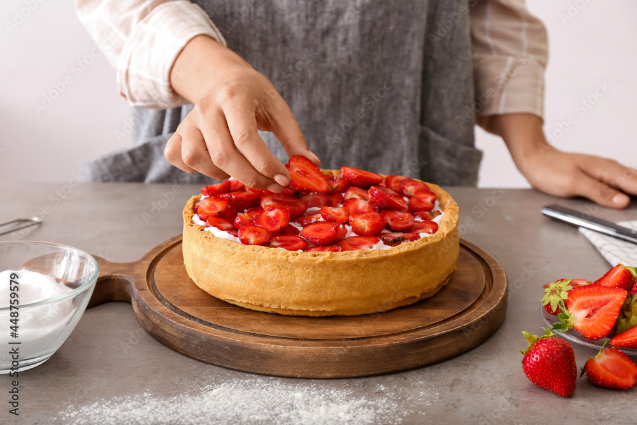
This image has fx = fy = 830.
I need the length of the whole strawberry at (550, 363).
The longest side of the whole strawberry at (550, 363) is approximately 2.3 inches.
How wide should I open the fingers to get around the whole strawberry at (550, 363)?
The whole strawberry at (550, 363) is approximately 1.6 inches in width.
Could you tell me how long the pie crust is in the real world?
Taking its longest dimension, the pie crust measures about 9.1 inches.
